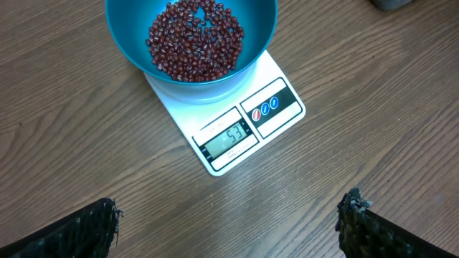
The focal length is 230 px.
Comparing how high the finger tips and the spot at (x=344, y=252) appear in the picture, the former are higher.
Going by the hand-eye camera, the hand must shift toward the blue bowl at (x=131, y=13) up.
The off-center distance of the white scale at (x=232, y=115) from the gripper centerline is 0.002 meters to the right.
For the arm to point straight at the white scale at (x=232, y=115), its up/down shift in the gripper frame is 0.042 meters down.
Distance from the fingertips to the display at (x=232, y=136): 0.199 meters.
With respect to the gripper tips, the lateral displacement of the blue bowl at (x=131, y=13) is 0.108 meters to the left.
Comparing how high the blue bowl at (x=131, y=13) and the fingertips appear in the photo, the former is higher.
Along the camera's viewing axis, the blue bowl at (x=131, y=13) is 0.252 meters out.
